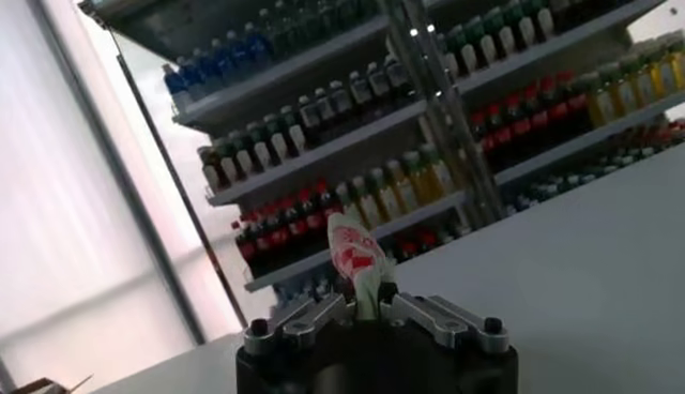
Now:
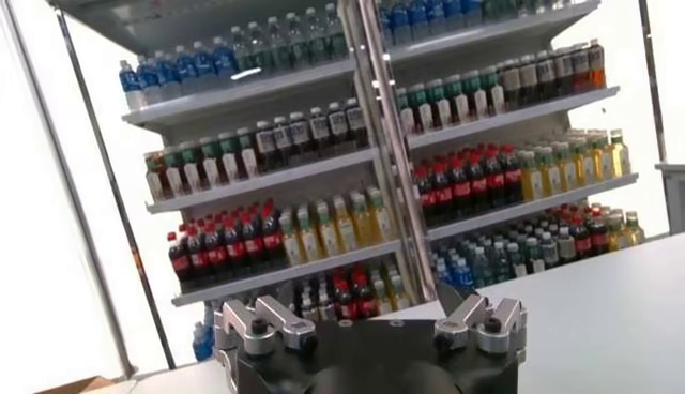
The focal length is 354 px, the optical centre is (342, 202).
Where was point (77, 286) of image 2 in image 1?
[157, 295]
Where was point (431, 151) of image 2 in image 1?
[482, 97]
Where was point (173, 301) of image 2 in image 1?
[247, 287]
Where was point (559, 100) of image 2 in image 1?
[617, 9]
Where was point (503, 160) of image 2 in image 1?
[563, 87]
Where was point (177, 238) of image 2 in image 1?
[240, 226]
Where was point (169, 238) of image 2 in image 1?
[234, 226]
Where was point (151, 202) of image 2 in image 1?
[211, 195]
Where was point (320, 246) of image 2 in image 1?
[381, 211]
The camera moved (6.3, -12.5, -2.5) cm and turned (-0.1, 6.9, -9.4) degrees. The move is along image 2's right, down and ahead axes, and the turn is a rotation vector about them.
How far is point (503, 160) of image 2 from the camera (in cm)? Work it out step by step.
In image 1: (563, 87)
Lens distortion: small
Without the rotation = (563, 87) rotated by (0.1, -6.9, 9.4) degrees = (522, 126)
Shift in y = 126 − 160 = -34 px
Pixels from centre = 126 − 202 = -76 px
Depth = (focal length × move down − pixels from centre × move ahead) ÷ shift = (354 × (-12.5) − (-76) × (-2.5)) ÷ (-34) = (-4425 − 190) ÷ (-34) = -4615 ÷ (-34) = 135.7 cm
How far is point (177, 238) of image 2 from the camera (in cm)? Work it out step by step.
In image 1: (240, 226)
Lens distortion: small
Without the rotation = (240, 226) rotated by (0.1, -6.9, 9.4) degrees = (189, 205)
Shift in y = 205 − 238 = -33 px
Pixels from centre = 205 − 202 = 3 px
Depth = (focal length × move down − pixels from centre × move ahead) ÷ shift = (354 × (-12.5) − 3 × (-2.5)) ÷ (-33) = (-4425 − (-7.5)) ÷ (-33) = -4417.5 ÷ (-33) = 133.9 cm
